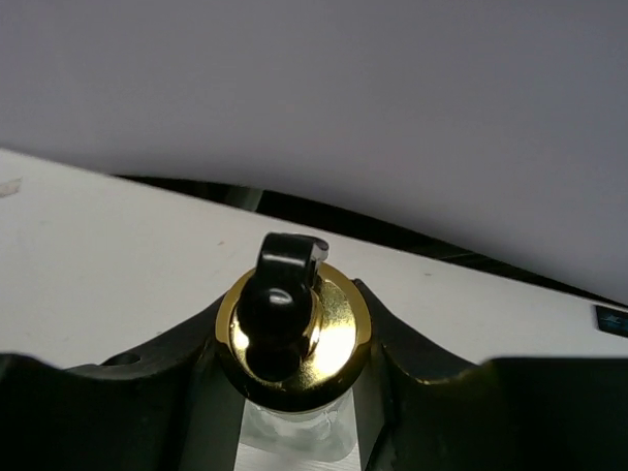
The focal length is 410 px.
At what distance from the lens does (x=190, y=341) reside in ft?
0.284

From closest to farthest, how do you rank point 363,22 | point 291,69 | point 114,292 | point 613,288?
1. point 363,22
2. point 291,69
3. point 114,292
4. point 613,288

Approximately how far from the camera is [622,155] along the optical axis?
0.352 metres

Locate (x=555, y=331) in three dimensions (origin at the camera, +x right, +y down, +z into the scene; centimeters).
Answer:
(28.4, 11.2, 46.6)

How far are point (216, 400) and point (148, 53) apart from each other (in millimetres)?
384

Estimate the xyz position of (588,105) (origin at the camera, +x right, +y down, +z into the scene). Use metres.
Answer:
(0.222, -0.105, 0.323)

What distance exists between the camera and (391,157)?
0.432m

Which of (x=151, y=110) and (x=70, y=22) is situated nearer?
(x=70, y=22)

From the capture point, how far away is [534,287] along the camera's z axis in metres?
0.494

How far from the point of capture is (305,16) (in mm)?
321

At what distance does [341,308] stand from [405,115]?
321 millimetres

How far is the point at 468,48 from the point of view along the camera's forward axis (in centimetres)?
31.0

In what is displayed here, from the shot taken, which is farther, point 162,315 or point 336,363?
point 162,315

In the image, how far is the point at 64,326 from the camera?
0.410 metres

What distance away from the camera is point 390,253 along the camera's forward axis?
49.6cm

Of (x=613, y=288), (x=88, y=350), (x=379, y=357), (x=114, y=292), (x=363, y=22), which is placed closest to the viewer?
(x=379, y=357)

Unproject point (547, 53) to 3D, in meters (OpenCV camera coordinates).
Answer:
(0.174, -0.135, 0.297)

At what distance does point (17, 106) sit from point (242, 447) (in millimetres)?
452

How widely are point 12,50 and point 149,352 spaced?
468mm

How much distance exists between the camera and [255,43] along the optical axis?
35.3cm

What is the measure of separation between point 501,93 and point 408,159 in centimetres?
11.6

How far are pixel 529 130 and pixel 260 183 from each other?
31.0 cm

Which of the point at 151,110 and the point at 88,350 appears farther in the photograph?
the point at 151,110
